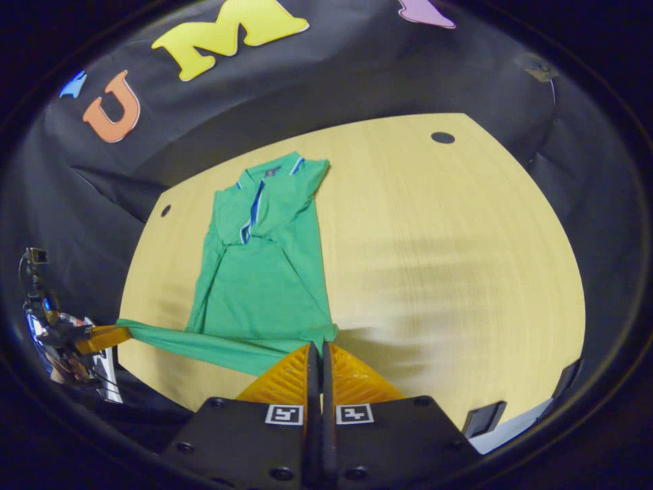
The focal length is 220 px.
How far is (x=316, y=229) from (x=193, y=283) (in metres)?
0.27

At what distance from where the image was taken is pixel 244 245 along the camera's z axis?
0.36 m

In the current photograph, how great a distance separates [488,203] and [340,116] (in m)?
0.43

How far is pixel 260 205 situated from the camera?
398 millimetres

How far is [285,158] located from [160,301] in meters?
0.47

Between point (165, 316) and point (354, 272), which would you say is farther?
point (165, 316)

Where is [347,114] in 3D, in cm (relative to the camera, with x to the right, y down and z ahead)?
(5.9, -38.5, 47.6)

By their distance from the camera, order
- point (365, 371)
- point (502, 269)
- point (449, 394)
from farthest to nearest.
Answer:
1. point (502, 269)
2. point (449, 394)
3. point (365, 371)

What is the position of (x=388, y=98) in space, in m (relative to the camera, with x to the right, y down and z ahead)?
(0.162, -0.419, 0.418)

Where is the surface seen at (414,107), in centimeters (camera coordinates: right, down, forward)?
(23.9, -41.2, 43.7)

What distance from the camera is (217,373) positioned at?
0.25 metres

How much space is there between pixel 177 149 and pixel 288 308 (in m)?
0.65

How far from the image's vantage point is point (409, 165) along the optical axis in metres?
0.36

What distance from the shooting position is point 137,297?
1.308ft

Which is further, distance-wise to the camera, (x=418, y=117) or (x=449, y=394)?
(x=418, y=117)

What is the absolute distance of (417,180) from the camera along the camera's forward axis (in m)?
0.34

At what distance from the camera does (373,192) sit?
0.35 metres

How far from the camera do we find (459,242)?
258 mm

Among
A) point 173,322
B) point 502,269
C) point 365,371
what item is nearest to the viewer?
point 365,371

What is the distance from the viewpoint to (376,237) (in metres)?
0.30

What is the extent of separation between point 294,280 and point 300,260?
1.33 inches

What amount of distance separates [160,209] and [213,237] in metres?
0.44

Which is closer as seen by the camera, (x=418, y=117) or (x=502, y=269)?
(x=502, y=269)
